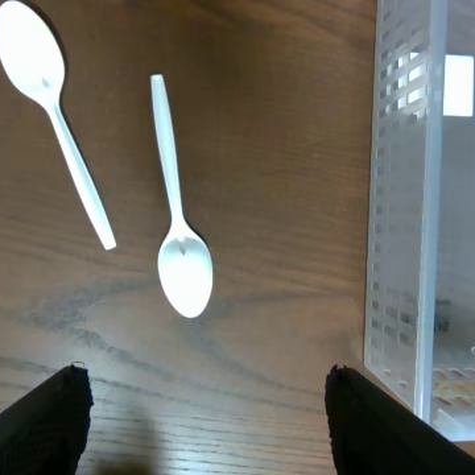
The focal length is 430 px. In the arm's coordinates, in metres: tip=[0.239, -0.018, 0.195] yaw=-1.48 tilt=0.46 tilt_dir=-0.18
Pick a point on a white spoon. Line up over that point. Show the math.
White spoon: pixel (184, 261)
Spot straight below the gripper: (162, 282)
Gap right in the picture: about 0.014 m
Gap up in the picture: about 0.015 m
Picture right, in the arm's axes = (cos(yaw), sin(yaw)) = (cos(-1.48), sin(-1.48)) = (0.091, -0.996)
Picture up, in the arm's axes = (-sin(yaw), cos(yaw)) = (0.996, 0.091)
Move = gap right * picture right + gap up * picture up = 0.014 * (0.091, -0.996) + 0.015 * (0.996, 0.091) = (0.016, -0.013) m
Goal = tip + move = (0.239, -0.018) + (0.016, -0.013) = (0.255, -0.031) m
Length of the move = sqrt(0.016^2 + (-0.013)^2) = 0.021 m
Already lined up (within 0.02 m)? 0.021 >= 0.02, so no
